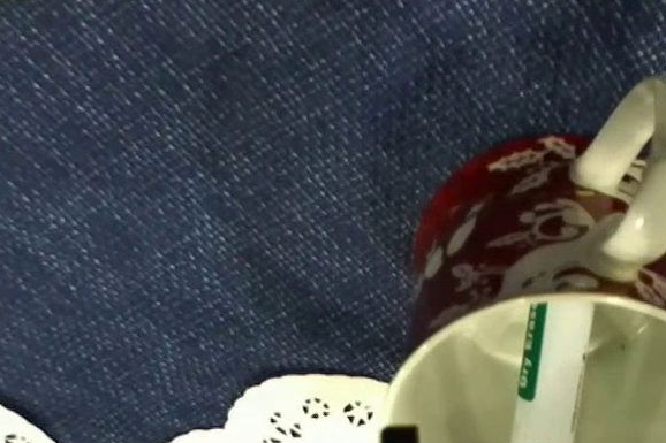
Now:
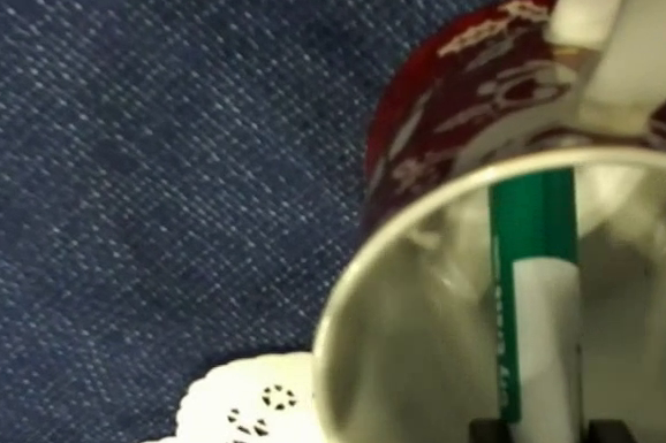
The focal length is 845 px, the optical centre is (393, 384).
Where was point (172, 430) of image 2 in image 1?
[221, 423]
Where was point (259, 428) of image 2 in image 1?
[294, 431]
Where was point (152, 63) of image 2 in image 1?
[263, 144]
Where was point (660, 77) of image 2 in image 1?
[650, 253]
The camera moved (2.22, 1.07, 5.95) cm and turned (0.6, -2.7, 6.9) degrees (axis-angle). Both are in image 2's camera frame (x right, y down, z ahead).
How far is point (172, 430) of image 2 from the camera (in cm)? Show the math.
Same point in image 1: (221, 423)
Lens distortion: small
With the camera's turn undone = (221, 423) rotated by (-0.6, 2.7, -6.9) degrees = (268, 449)
Shift in x = 268 − 172 = 96 px
Pixels from centre = 268 − 393 = -125 px
Depth = (focal length × move right − pixels from centre × move ahead) / shift = (845 × 2.22 − (-125) × 5.95) / 96 = (1875.9 − (-743.75)) / 96 = 2619.65 / 96 = 27.3 cm
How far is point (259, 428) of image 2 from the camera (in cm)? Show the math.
Same point in image 1: (294, 431)
Lens distortion: small
With the camera's turn undone = (294, 431) rotated by (-0.6, 2.7, -6.9) degrees = (341, 449)
Shift in x = 341 − 259 = 82 px
Pixels from centre = 341 − 393 = -52 px
Depth = (focal length × move right − pixels from centre × move ahead) / shift = (845 × 2.22 − (-52) × 5.95) / 82 = (1875.9 − (-309.4)) / 82 = 2185.3 / 82 = 26.7 cm
